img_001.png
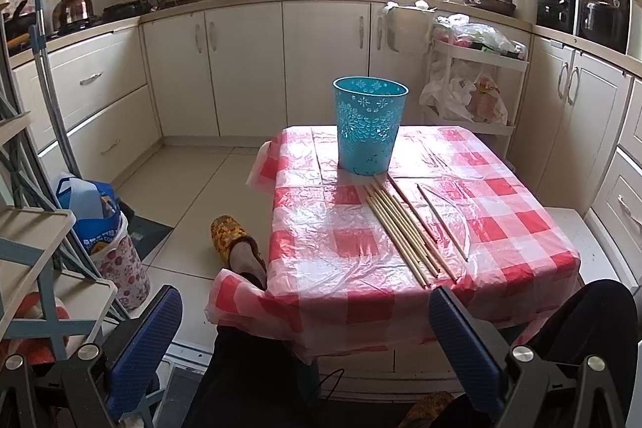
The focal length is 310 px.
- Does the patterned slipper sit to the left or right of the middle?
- Right
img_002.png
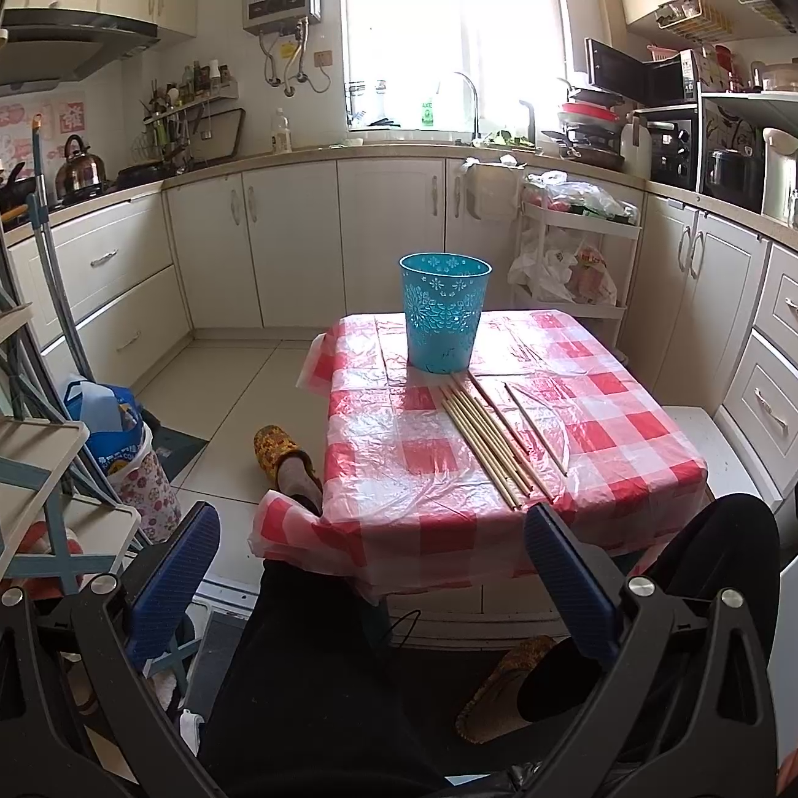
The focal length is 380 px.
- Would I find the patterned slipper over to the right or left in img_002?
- Left
